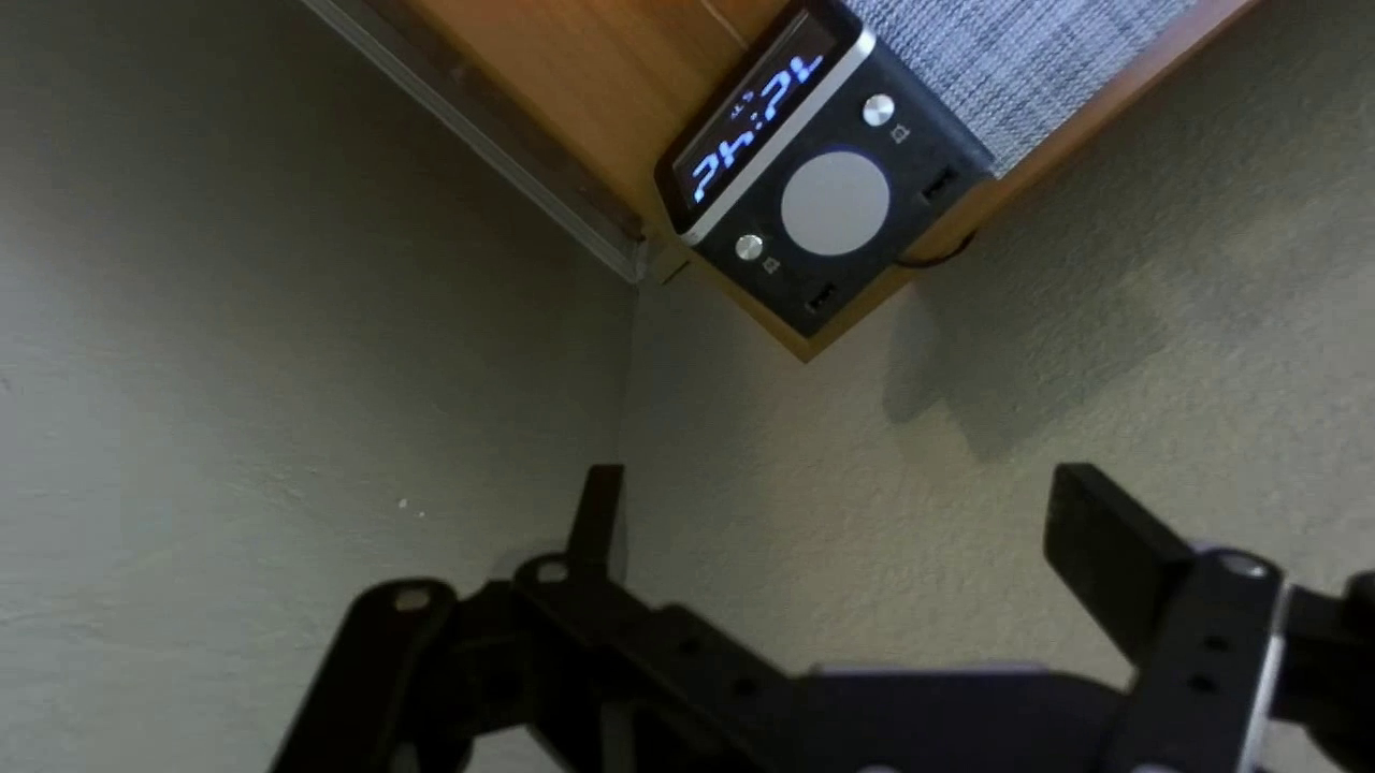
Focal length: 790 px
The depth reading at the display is 29.5 cm.
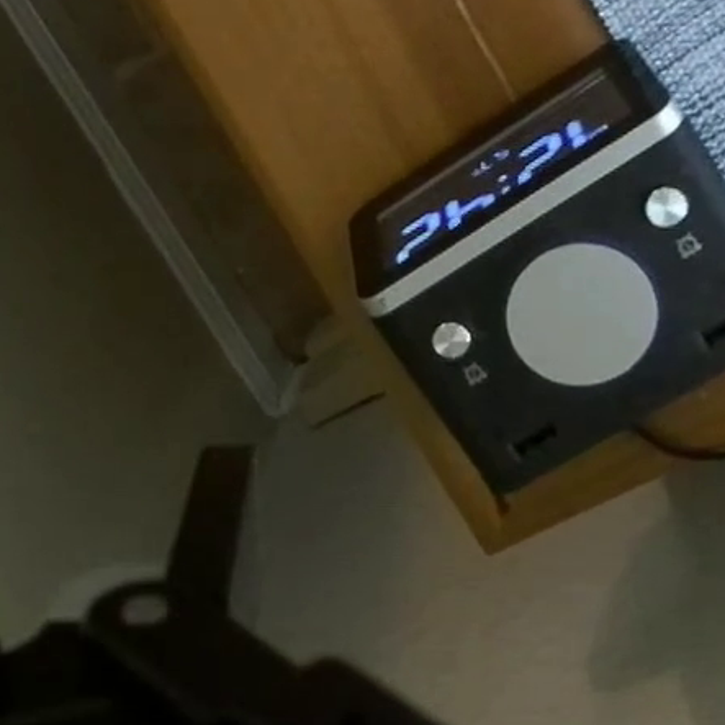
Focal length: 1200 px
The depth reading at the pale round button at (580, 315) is 31.4 cm.
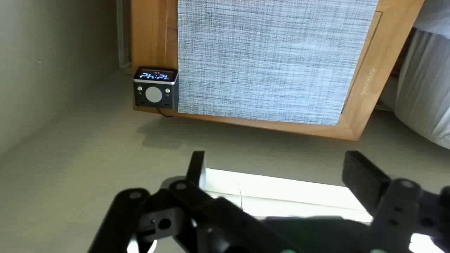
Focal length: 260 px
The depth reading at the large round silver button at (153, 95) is 61.7 cm.
